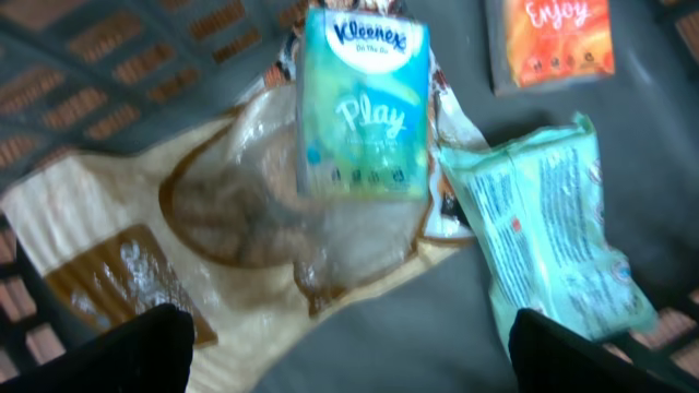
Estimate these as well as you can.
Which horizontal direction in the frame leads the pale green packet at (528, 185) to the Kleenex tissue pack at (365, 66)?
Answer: Left
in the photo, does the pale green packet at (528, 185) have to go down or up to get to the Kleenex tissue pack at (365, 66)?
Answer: Up
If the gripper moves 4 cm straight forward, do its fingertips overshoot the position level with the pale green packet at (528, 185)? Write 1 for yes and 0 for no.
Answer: 0
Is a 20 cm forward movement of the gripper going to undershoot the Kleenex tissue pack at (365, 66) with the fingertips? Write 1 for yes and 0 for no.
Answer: 0
